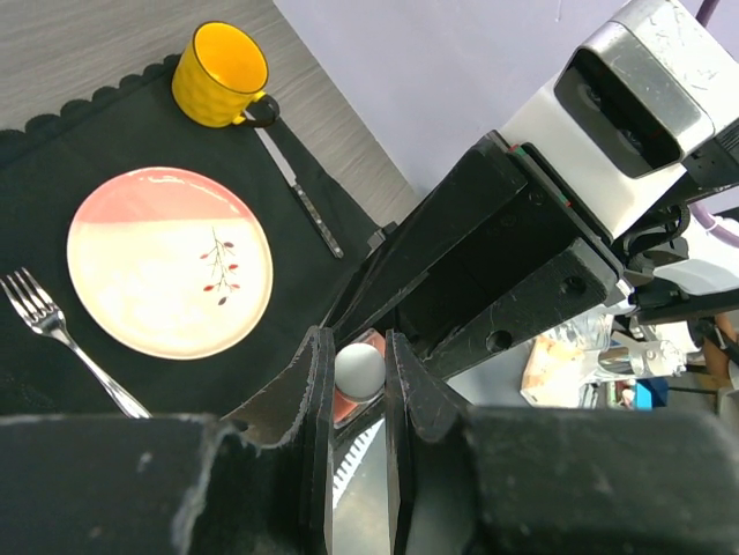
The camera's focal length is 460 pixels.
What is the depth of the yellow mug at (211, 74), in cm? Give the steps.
Physical span ≈ 10.3 cm
Edges: (174, 74), (267, 74)
Apparent span = 267 - 174 = 93 px
Distance = focal length · physical span / apparent span = 460 · 10.3 / 93 = 50.9 cm
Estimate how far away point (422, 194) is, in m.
0.820
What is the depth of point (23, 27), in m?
0.454
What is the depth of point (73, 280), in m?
0.410
